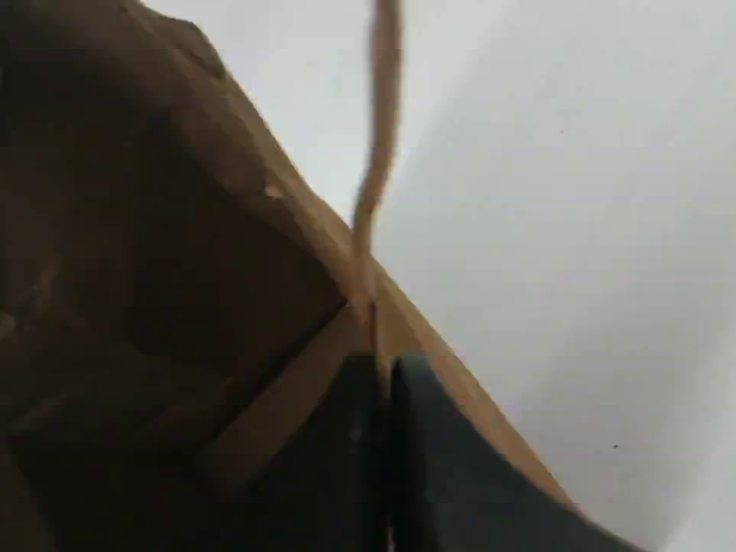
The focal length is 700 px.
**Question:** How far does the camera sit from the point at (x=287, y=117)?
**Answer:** about 596 mm

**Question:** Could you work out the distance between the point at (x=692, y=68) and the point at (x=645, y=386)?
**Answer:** about 175 mm

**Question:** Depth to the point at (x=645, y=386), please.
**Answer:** about 350 mm

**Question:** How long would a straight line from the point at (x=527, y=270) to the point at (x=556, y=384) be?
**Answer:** about 69 mm

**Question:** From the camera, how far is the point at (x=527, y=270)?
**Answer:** about 408 mm

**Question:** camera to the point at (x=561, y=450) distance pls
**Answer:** about 368 mm

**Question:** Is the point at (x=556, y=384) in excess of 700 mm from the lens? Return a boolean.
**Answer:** false

